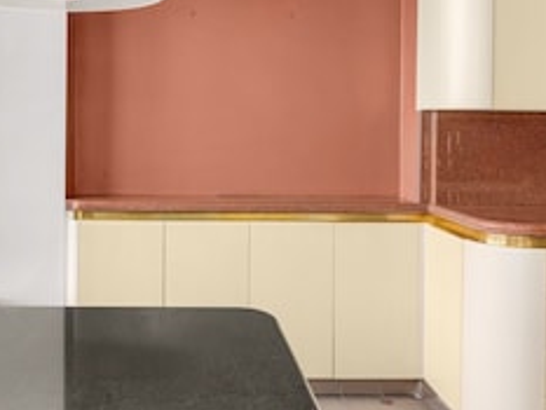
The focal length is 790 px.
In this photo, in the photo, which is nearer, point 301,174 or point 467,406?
point 467,406

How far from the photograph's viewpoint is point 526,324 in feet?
10.6

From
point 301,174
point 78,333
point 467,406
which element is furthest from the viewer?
point 301,174

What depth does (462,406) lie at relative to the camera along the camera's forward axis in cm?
346

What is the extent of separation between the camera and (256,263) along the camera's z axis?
3.76 meters

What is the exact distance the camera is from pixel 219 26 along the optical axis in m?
4.05

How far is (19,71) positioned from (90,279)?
1046 millimetres

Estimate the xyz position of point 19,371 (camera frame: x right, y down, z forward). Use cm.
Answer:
(-50, 33, 157)

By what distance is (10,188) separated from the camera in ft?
12.2

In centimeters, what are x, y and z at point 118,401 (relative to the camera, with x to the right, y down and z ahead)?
(-28, 35, 144)

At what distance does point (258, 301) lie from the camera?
12.4 feet

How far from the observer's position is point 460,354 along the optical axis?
346 cm

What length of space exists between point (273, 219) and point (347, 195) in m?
0.61

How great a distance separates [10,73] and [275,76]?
4.40ft

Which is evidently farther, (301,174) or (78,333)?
(301,174)

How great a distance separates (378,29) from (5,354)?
297 centimetres

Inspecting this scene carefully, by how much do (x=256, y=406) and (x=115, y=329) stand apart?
1.90 feet

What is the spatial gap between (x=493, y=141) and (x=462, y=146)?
150 millimetres

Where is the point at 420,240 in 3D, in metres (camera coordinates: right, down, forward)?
(0.68, 0.15, 3.85)

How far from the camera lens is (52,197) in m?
3.75

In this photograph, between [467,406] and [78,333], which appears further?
[467,406]

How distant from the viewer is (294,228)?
377 centimetres

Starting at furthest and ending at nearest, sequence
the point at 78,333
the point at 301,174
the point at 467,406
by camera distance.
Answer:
the point at 301,174
the point at 467,406
the point at 78,333
